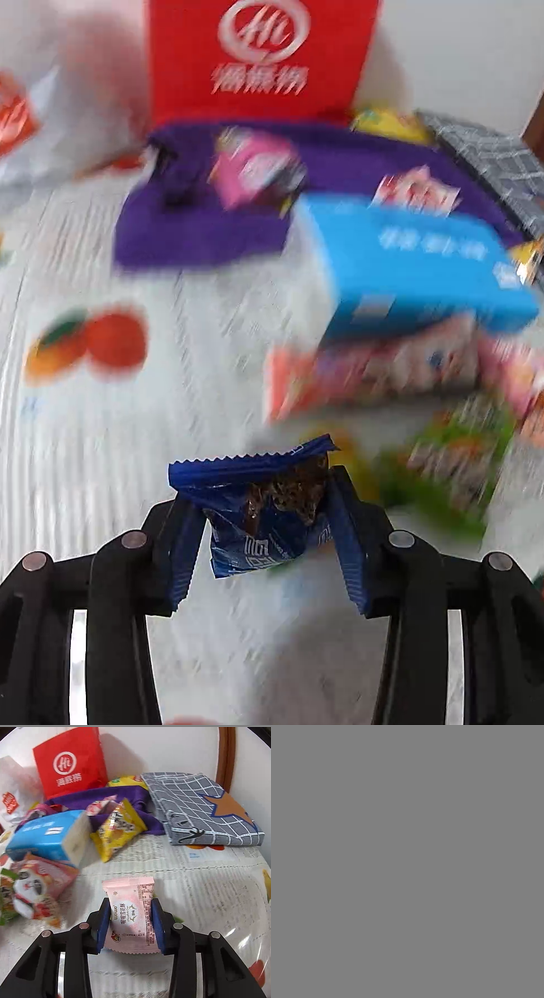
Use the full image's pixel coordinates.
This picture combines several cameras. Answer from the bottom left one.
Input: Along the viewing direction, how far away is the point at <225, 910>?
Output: 0.118 meters.
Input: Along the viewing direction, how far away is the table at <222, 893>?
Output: 0.135 meters.
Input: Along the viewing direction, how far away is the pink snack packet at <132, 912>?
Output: 0.098 meters.
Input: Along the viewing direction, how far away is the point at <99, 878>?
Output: 0.160 meters.
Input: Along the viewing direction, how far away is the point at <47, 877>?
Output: 0.120 meters.
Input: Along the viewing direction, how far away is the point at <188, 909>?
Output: 0.126 meters.
